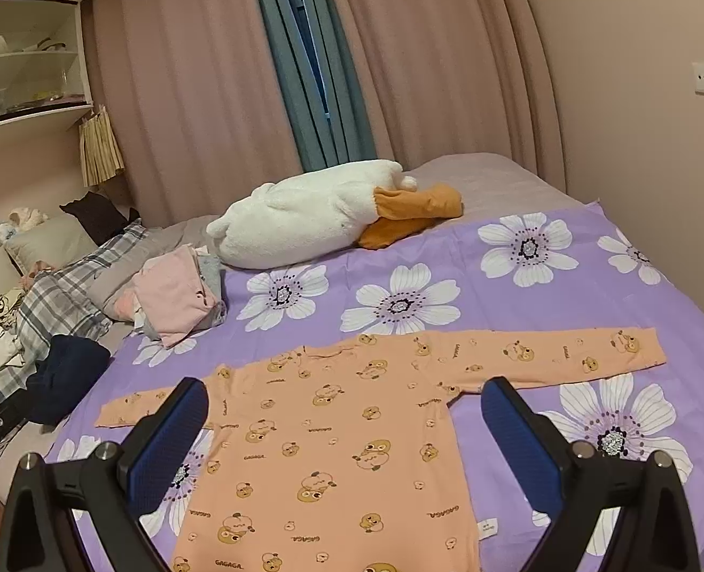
the bed at (x=480, y=172) depth value: 44.5in
further back: the purple flowered sheet at (x=400, y=306) or pixel (x=362, y=545): The purple flowered sheet at (x=400, y=306)
camera range to the white plush duck at (x=304, y=220): 29.7in
closer: pixel (x=321, y=305) or pixel (x=458, y=94): Pixel (x=321, y=305)
pixel (x=546, y=147) depth estimate: 51.0in
the purple flowered sheet at (x=400, y=306)–the bed at (x=480, y=172) distance: 30.5in
